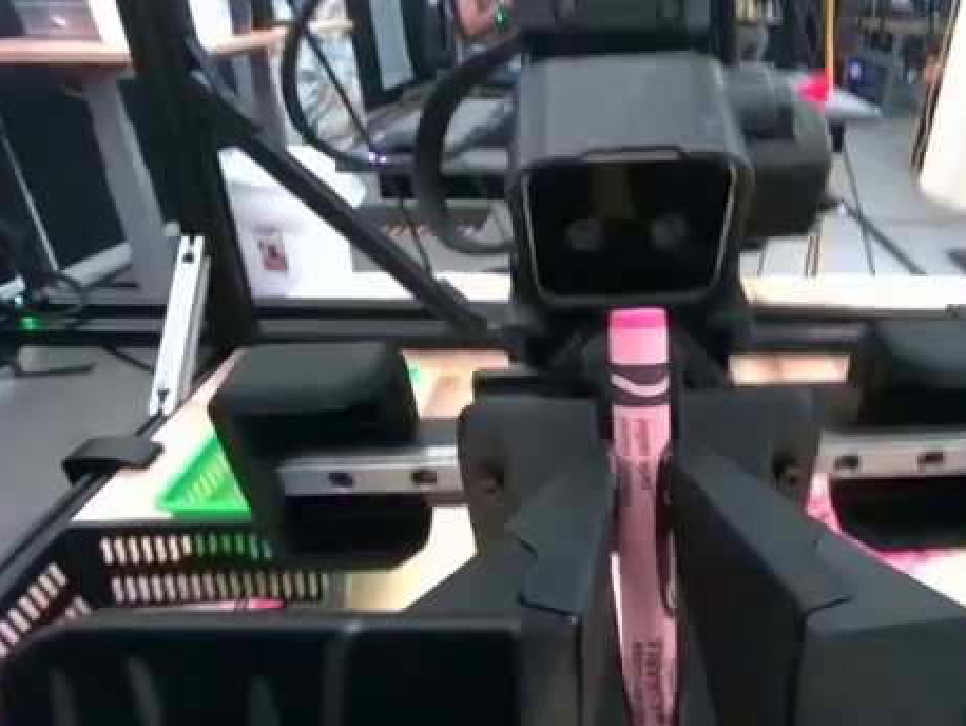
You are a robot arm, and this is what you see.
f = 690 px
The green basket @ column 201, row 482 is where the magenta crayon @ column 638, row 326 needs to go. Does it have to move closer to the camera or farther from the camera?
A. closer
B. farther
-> B
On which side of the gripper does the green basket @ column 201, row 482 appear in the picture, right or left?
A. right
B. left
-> B
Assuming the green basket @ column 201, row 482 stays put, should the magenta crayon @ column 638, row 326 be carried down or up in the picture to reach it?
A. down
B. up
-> A
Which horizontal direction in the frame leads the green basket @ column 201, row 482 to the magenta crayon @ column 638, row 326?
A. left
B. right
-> B
